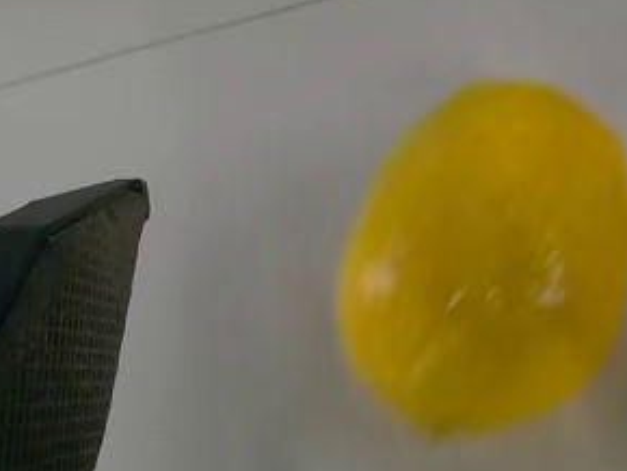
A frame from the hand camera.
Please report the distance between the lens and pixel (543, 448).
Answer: 16.1 cm
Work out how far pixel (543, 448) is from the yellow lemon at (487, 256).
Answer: 4.0 cm
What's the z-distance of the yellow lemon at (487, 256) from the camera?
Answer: 14.8 cm
